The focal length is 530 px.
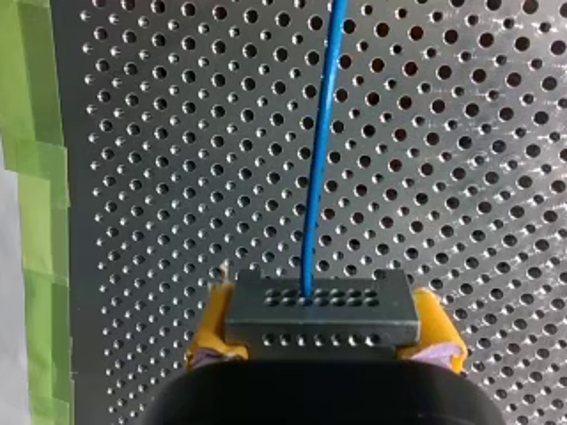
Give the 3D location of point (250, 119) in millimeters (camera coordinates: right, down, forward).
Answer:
(-22, -62, 358)

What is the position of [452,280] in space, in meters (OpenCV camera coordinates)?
(0.116, 0.047, 0.360)

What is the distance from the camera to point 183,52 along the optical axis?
13.73 inches

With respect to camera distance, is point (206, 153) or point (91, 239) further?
point (91, 239)

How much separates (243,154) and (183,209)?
2.50 inches

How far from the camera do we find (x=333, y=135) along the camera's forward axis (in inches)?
13.55

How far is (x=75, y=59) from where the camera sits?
0.367 meters

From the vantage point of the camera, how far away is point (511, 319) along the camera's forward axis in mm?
360

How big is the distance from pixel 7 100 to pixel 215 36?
0.161 metres

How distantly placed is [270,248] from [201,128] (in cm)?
9.6

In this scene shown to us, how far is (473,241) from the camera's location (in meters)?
0.347

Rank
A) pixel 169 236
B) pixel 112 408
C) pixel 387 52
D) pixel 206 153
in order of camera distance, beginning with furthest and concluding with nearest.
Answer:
pixel 112 408, pixel 169 236, pixel 206 153, pixel 387 52

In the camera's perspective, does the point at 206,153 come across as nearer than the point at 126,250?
Yes

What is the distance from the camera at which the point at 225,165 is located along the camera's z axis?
1.211 ft

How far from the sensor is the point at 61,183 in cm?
40.4

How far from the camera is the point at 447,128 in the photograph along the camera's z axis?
0.327 m

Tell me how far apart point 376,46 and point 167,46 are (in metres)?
0.133

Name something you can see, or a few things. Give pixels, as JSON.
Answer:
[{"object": "dark grey connector", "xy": [321, 307]}, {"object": "blue cable", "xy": [321, 169]}]
